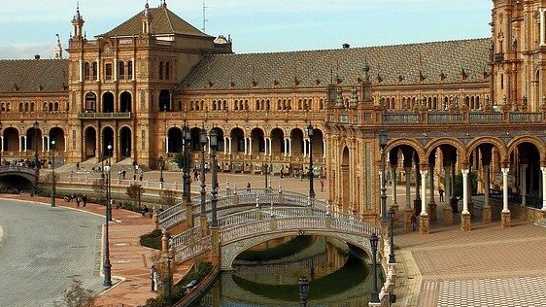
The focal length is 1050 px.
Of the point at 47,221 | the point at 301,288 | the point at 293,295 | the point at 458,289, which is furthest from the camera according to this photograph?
the point at 47,221

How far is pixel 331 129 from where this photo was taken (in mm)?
68525

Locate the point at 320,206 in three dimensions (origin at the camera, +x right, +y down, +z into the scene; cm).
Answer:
(309, 345, 6900)

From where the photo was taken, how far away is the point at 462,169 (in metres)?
61.5

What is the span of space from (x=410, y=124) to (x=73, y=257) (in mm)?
20339

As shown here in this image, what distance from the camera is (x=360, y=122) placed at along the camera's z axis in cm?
6100

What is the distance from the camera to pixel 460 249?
5406cm

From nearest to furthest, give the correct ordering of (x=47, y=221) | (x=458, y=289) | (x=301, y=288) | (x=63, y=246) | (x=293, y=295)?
(x=301, y=288)
(x=458, y=289)
(x=293, y=295)
(x=63, y=246)
(x=47, y=221)

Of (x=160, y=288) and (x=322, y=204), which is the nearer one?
(x=160, y=288)

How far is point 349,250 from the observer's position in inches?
2389

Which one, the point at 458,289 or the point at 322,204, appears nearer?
the point at 458,289

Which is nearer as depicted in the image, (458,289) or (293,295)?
(458,289)

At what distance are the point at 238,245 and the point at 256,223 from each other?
4.93 feet

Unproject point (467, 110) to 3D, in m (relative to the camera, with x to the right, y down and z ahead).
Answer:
(11.67, -2.57, 62.41)

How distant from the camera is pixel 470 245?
5531cm

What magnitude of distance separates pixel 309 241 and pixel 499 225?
13587 mm

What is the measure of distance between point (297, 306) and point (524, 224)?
18.1m

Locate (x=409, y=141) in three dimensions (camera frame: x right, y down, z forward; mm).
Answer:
(8025, -697, 61680)

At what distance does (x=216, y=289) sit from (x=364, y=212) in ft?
36.3

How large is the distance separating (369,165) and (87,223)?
24.2 metres

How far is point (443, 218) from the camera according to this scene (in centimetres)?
6472

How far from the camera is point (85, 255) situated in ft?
201

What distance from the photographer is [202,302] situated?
167 ft
